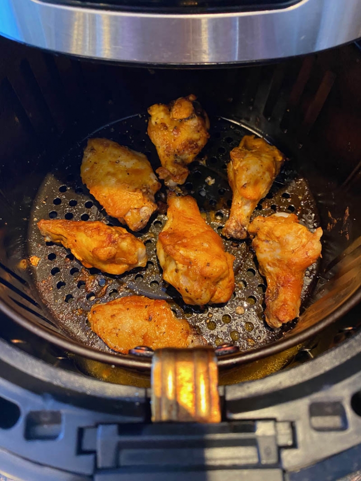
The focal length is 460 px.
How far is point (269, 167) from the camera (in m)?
0.37
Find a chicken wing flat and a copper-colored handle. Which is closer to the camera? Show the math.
Chicken wing flat: pixel (141, 325), depth: about 33.5 cm
Copper-colored handle: pixel (184, 385), depth: about 22.5 cm
Depths: 22.5 < 33.5
Answer: copper-colored handle
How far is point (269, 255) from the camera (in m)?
0.35
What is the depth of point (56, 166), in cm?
40.8
